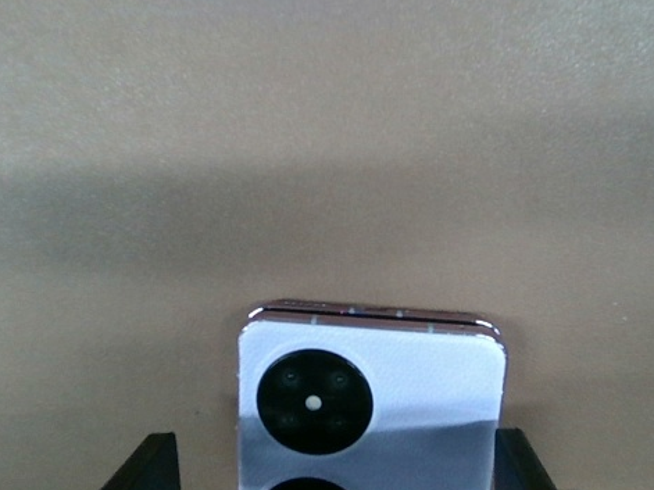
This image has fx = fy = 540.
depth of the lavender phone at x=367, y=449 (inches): 5.9
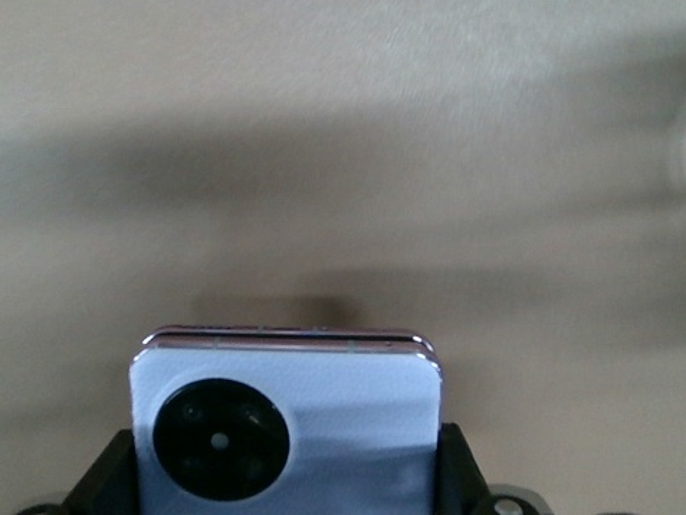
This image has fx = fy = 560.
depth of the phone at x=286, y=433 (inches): 5.3
